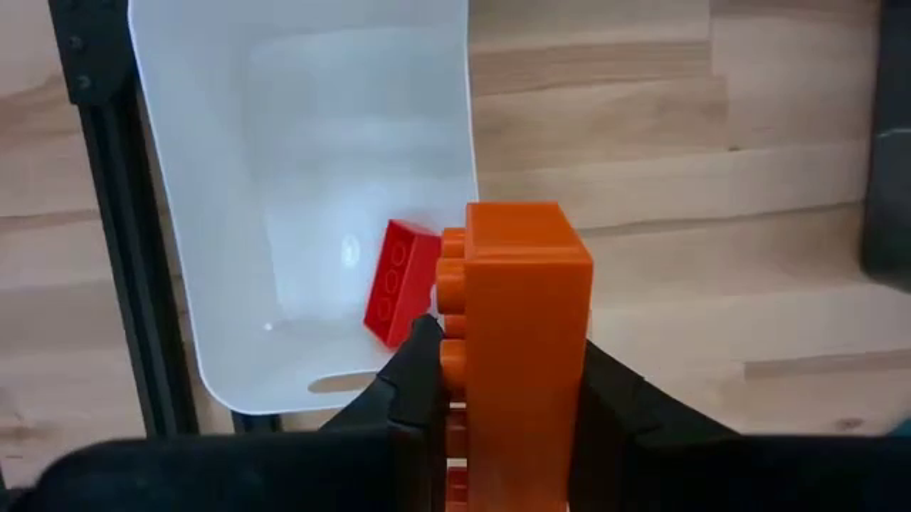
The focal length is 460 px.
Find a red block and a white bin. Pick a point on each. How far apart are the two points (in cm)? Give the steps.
Red block: pixel (413, 246), depth ≈ 24.0 cm
White bin: pixel (308, 90), depth ≈ 26.3 cm
Gap in the image plane ≈ 11.0 cm
Depth gap = 26.3 - 24.0 = 2.3 cm
Total distance = sqrt(gap in the image plane^2 + depth gap^2) = sqrt(11.0^2 + 2.3^2) = 11.2 cm
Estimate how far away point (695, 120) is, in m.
0.27
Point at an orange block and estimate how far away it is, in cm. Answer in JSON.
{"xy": [517, 286], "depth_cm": 7.3}
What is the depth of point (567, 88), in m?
0.27
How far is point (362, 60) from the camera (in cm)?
26.0
